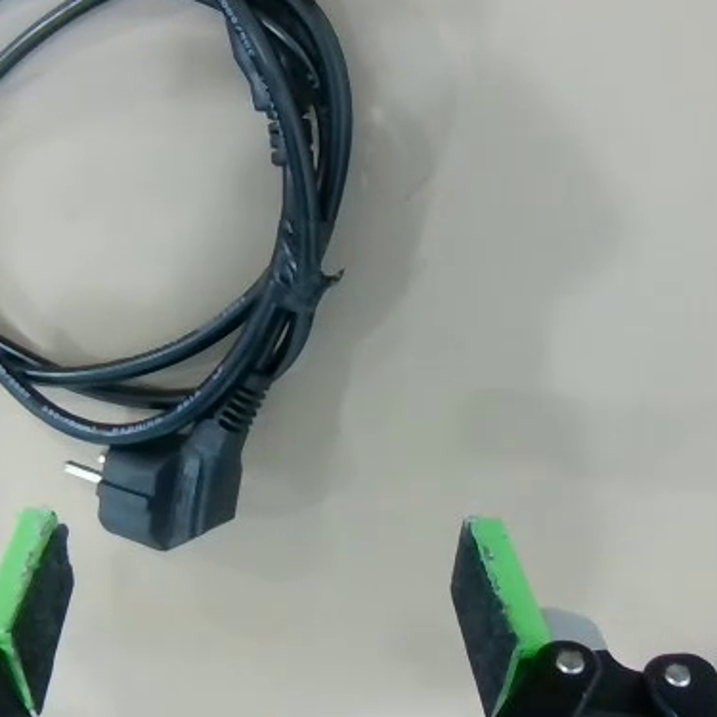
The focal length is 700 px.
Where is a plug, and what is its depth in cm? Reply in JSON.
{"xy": [169, 490], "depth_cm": 19.5}
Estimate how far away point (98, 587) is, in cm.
24.2
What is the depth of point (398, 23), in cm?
18.9
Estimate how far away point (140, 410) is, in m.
0.222
